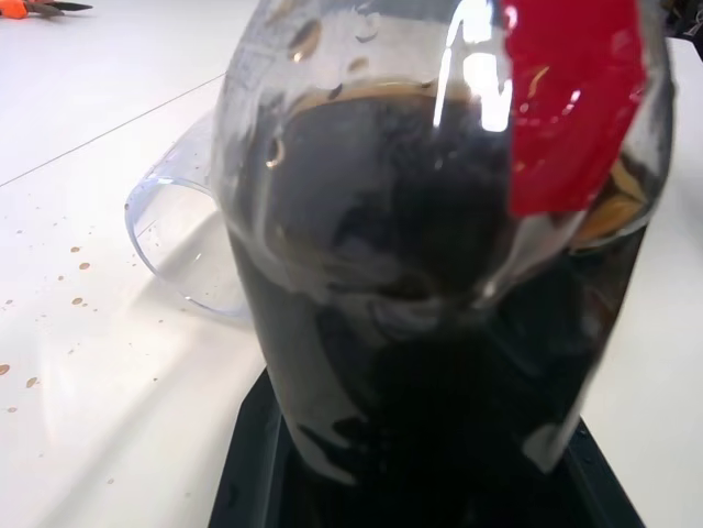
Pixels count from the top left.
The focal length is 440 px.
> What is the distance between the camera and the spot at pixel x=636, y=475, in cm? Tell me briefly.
The spot at pixel x=636, y=475 lies at roughly 12.4 cm from the camera.
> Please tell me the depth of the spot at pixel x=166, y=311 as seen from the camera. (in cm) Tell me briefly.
The spot at pixel x=166, y=311 appears at a camera distance of 16.7 cm.
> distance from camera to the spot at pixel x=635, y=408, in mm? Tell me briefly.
The distance from the camera to the spot at pixel x=635, y=408 is 140 mm.
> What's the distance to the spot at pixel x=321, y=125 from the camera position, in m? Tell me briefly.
The spot at pixel x=321, y=125 sits 0.114 m from the camera.
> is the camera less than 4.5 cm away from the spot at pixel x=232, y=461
Nope.
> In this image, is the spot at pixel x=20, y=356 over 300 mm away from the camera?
Nope.
